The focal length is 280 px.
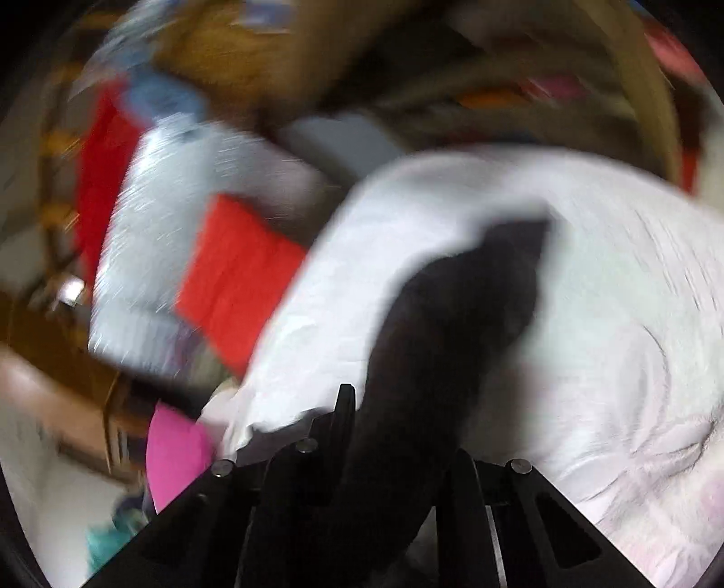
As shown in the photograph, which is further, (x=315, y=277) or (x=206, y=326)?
(x=206, y=326)

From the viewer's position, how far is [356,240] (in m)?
0.464

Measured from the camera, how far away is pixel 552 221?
18.3 centimetres

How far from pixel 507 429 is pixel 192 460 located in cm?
59.9

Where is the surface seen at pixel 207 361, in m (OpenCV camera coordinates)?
(-0.608, 0.172, 0.936)

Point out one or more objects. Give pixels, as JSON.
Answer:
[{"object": "dark sleeve", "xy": [453, 315]}]

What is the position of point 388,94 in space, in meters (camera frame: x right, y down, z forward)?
(0.060, -0.607, 0.581)

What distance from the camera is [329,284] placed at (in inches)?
18.82

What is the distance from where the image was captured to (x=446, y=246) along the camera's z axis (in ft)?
0.904

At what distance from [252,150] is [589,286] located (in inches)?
31.50

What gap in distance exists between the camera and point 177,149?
53.0 cm

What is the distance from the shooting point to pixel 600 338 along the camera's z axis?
4.98 inches

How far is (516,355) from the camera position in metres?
0.171

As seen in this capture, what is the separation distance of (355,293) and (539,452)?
12.00 inches

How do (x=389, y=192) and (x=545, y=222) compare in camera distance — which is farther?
(x=389, y=192)

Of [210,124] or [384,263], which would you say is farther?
[210,124]

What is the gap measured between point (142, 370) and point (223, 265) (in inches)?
23.87

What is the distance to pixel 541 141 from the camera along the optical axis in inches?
14.84
